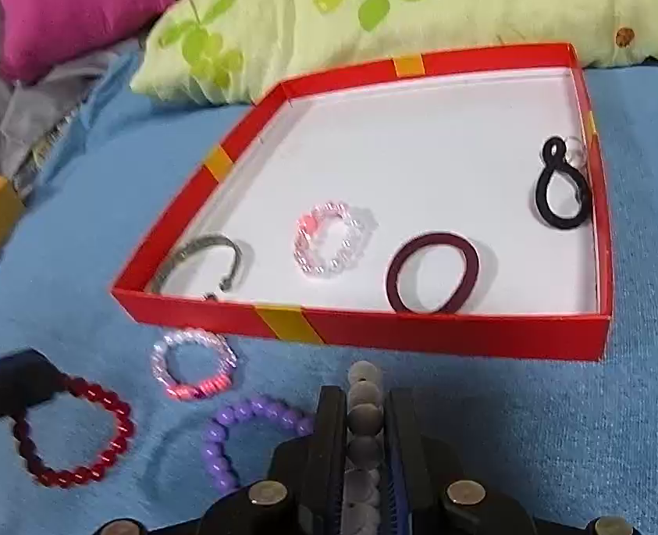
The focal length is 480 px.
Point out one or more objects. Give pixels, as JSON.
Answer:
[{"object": "pale white bead bracelet", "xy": [361, 426]}]

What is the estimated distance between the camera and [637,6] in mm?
277

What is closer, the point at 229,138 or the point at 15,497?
the point at 15,497

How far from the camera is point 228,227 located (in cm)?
32.2

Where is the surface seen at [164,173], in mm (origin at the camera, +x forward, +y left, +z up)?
(445, 162, 91)

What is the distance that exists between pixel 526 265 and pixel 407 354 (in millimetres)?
71

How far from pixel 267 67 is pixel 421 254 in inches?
11.92

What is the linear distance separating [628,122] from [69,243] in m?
0.484

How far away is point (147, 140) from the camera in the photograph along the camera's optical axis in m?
0.543

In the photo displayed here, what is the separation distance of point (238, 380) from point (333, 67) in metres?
0.316

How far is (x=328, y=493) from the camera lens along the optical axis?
7.4 cm

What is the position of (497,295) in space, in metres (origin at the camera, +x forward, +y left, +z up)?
(0.208, -0.076, -0.013)

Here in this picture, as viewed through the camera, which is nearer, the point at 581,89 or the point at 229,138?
the point at 581,89

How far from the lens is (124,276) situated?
27.9 centimetres

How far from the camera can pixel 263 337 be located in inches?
9.44

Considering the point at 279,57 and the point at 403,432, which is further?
the point at 279,57

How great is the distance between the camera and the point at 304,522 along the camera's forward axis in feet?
0.229

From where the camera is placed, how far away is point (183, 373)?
0.245 meters
